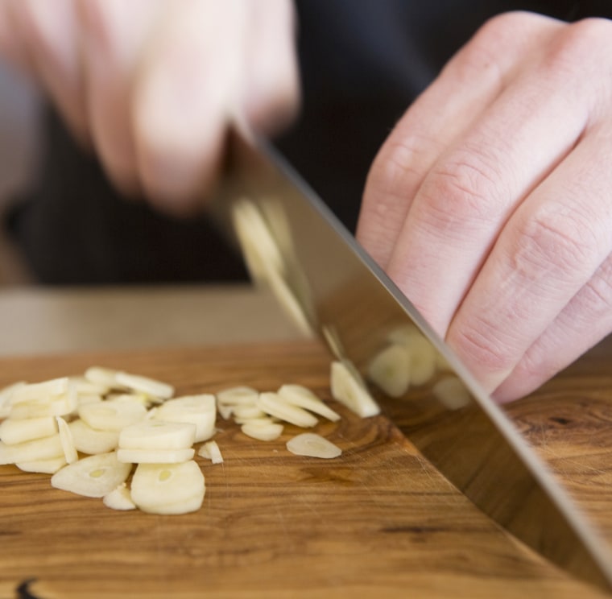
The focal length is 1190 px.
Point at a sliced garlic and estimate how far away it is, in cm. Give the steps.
Position in the image: (92, 475)
Opposite edges: (51, 483), (130, 468)
Apparent span = √((130 − 51)² + (483 − 468)²) = 80 px
Real span ≈ 2.0 cm
Distance = focal length × real span / apparent span = 1190 × 2.0 / 80 = 29.8 cm
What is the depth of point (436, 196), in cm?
30.4
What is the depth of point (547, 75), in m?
0.320
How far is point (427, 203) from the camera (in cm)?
30.4
